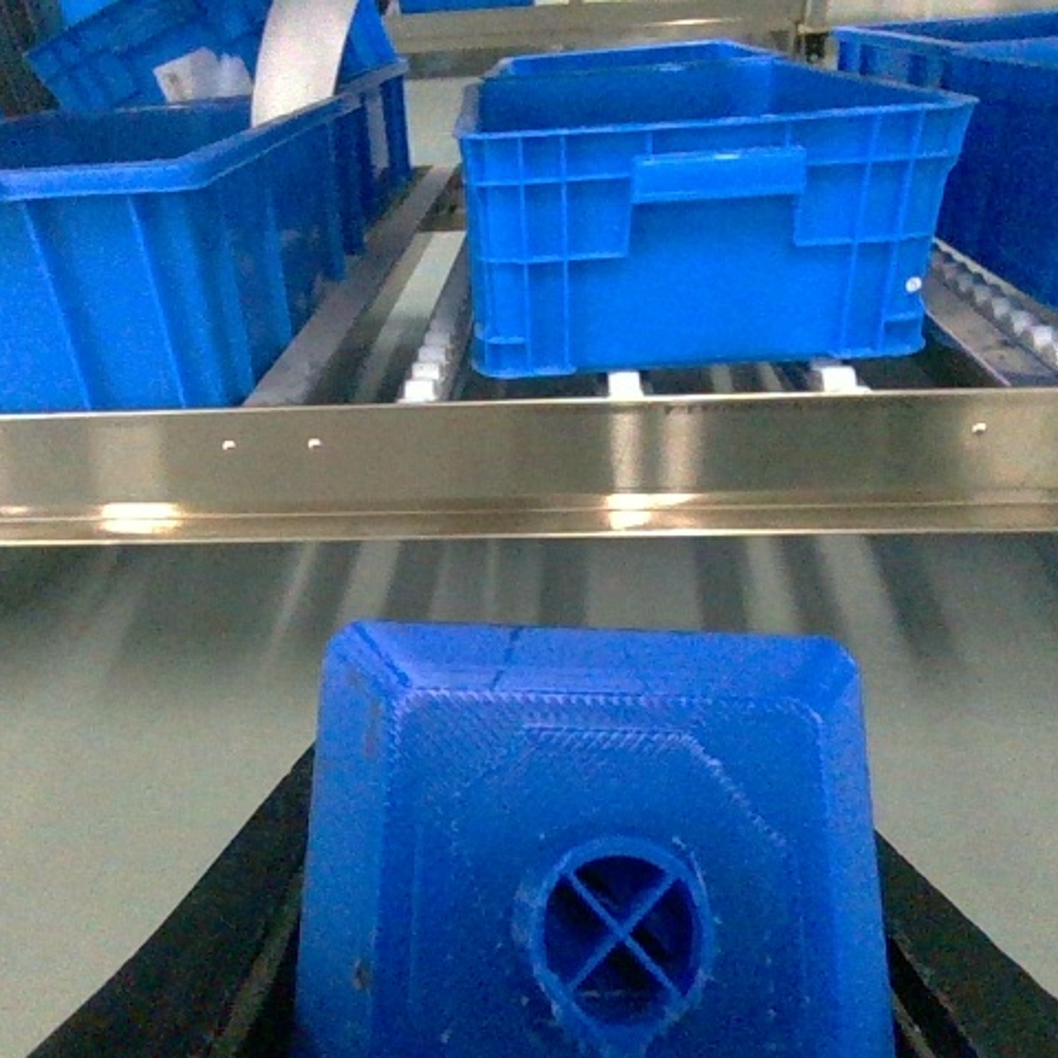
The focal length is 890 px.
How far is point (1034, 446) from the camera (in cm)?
54.5
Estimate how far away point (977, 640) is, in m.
0.881
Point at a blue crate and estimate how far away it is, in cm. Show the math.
Position in the image: (543, 805)
Edge pixels: (309, 840), (871, 840)
Apparent size = 871 - 309 = 562 px
Physical size ≈ 4.3 cm
Distance = focal length * physical size / apparent size = 890 * 4.3 / 562 = 6.8 cm
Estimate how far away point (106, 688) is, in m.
0.921
